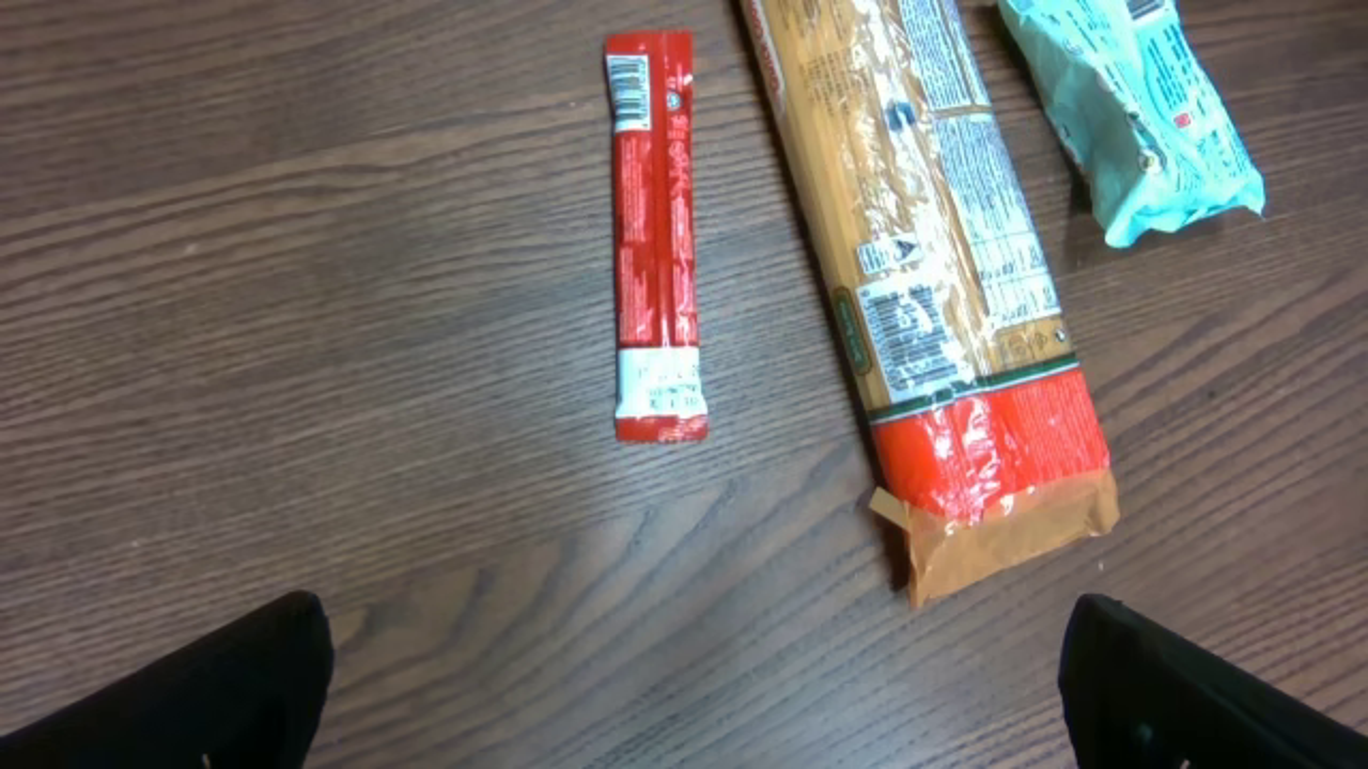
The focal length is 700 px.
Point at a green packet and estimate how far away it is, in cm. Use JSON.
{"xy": [1127, 92], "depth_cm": 26.7}
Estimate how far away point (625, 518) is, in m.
0.251
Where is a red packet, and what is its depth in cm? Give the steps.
Pixel: (663, 409)
Edges: (616, 238), (693, 236)
Size in pixels = sqrt((693 - 616)^2 + (238 - 236)^2) = 77 px
Physical size: about 2.8 cm
Depth = focal length * physical size / size in pixels = 700 * 2.8 / 77 = 25.5 cm
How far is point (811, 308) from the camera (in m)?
0.271
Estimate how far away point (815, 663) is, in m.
0.255
